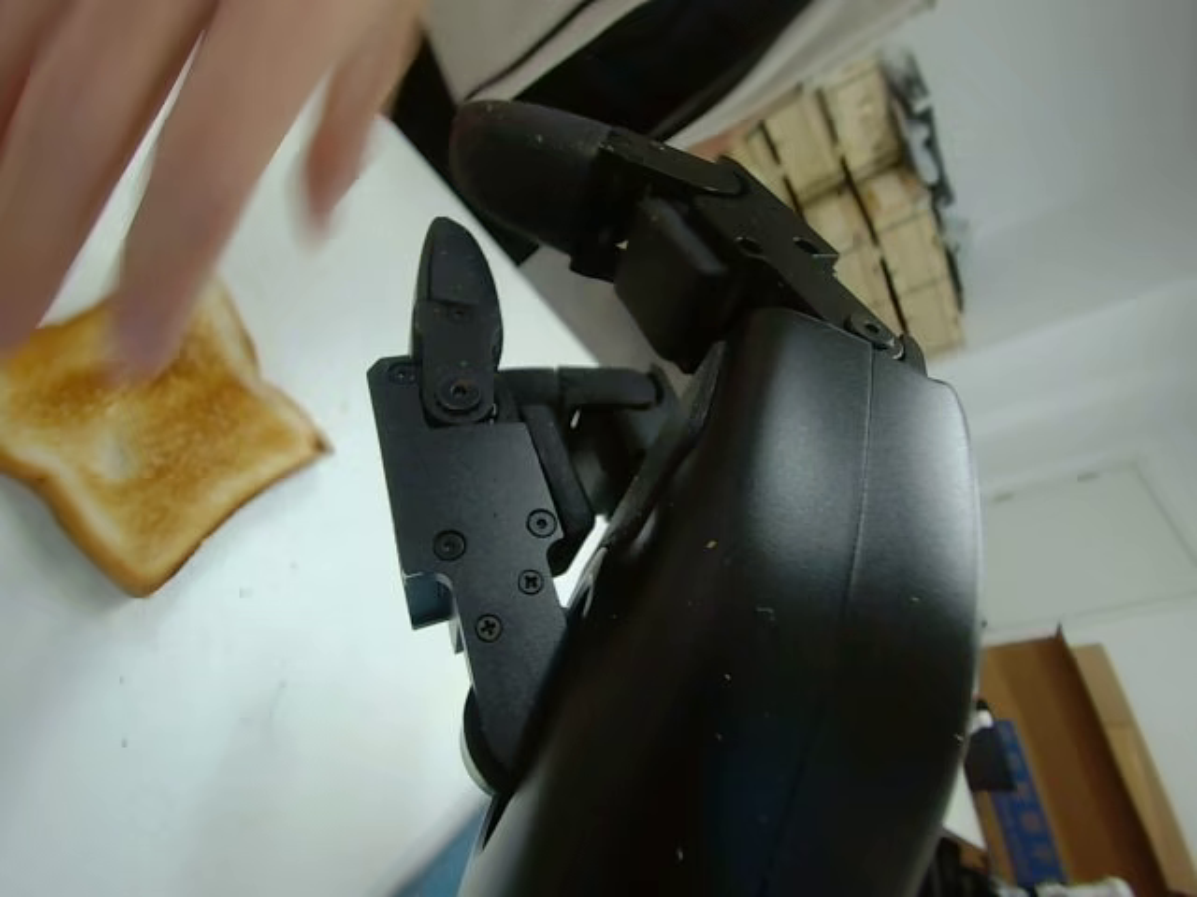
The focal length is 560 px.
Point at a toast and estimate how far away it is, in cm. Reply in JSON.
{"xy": [139, 466], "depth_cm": 19.8}
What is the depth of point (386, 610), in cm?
27.9
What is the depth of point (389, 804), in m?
0.25
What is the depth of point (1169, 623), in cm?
265.6
